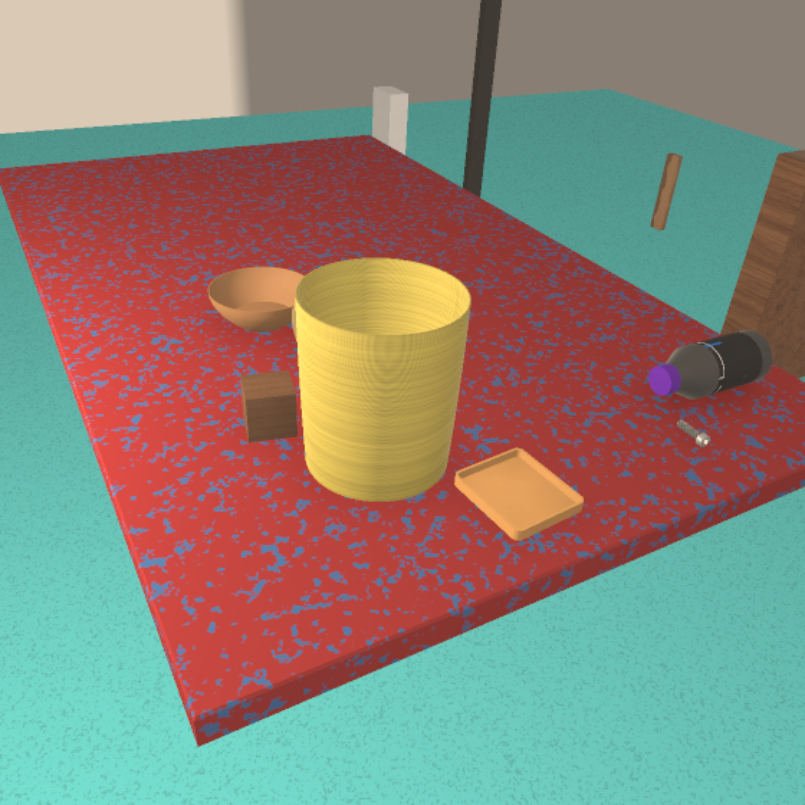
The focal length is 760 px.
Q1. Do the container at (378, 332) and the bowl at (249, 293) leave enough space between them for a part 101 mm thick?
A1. Yes

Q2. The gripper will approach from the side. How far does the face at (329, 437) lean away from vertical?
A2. Approx. 2 degrees

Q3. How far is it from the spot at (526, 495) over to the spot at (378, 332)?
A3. Approx. 195 mm

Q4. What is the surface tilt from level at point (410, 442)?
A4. Approx. 88 degrees

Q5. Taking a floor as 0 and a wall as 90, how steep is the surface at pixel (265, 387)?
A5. Approx. 0 degrees

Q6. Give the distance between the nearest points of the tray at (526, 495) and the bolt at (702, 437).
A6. Approx. 157 mm

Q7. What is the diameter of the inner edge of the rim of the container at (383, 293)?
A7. Approx. 135 mm

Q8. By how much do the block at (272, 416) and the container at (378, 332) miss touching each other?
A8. Approx. 11 mm

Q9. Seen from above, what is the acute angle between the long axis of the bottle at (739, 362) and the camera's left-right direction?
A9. Approx. 28 degrees

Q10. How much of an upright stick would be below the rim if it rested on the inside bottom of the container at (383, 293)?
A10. Approx. 157 mm

